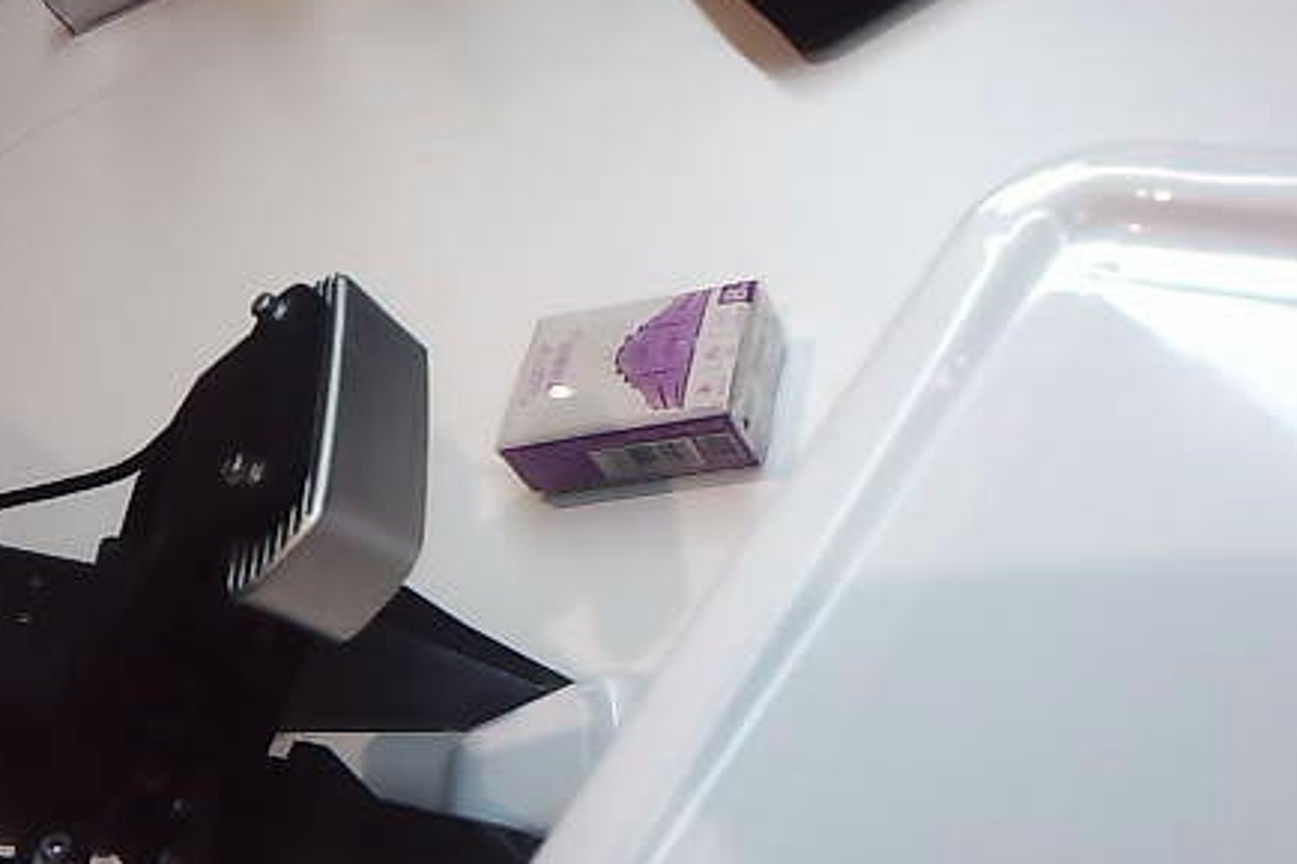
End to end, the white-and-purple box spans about 0.081 meters.
